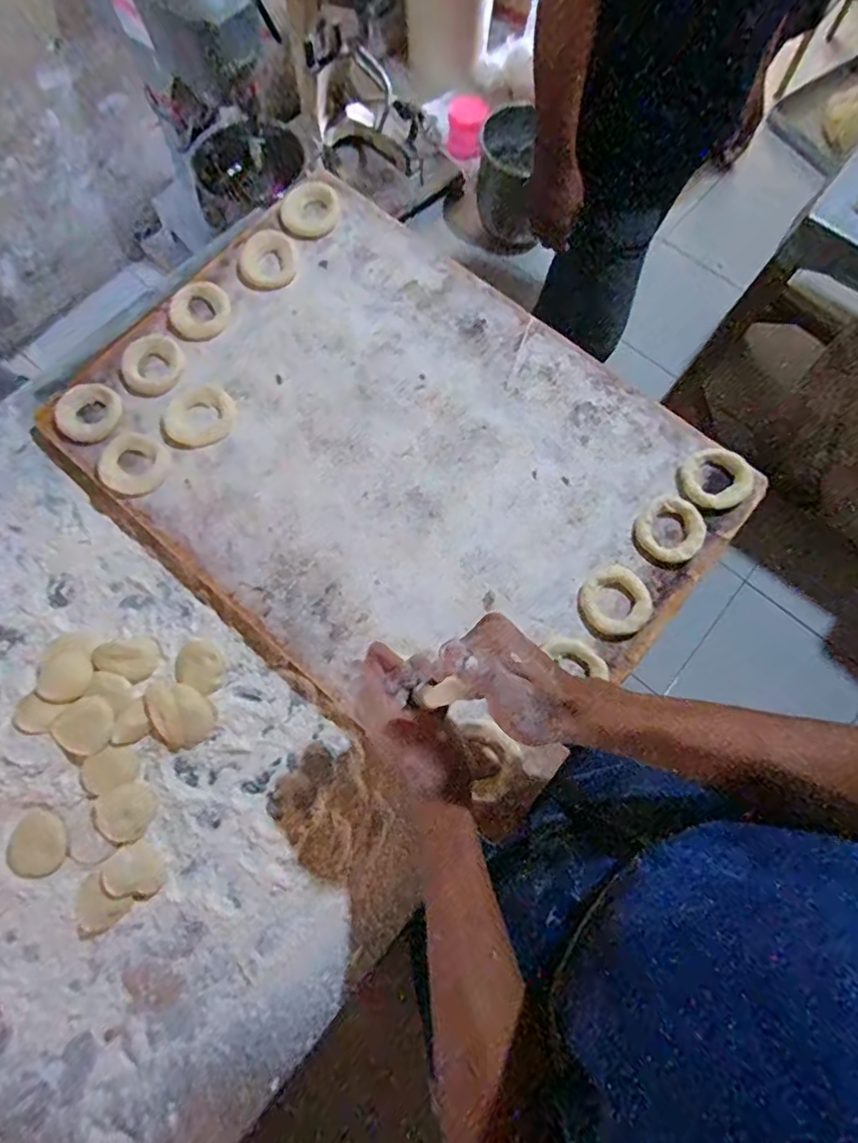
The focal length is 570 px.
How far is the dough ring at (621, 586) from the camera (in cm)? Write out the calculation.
Edge pixels: (592, 576), (637, 633)
Real span: about 6.4 cm
Apparent span = sqrt((637 - 592)^2 + (633 - 576)^2) = 73 px
Distance from the camera = focal length * real span / apparent span = 570 * 6.4 / 73 = 50.0 cm
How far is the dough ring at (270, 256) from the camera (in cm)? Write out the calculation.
Edge pixels: (266, 228), (266, 291)
Real span: about 6.7 cm
Apparent span = 291 - 228 = 63 px
Distance from the camera = focal length * real span / apparent span = 570 * 6.7 / 63 = 60.6 cm
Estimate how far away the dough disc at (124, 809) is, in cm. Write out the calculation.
Edge pixels: (125, 783), (125, 844)
Real span: about 5.0 cm
Apparent span = 844 - 783 = 61 px
Distance from the camera = focal length * real span / apparent span = 570 * 5.0 / 61 = 46.7 cm
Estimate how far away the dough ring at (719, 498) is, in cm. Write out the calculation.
Edge pixels: (676, 480), (755, 480)
Real span: about 7.4 cm
Apparent span = 755 - 676 = 79 px
Distance from the camera = focal length * real span / apparent span = 570 * 7.4 / 79 = 53.4 cm
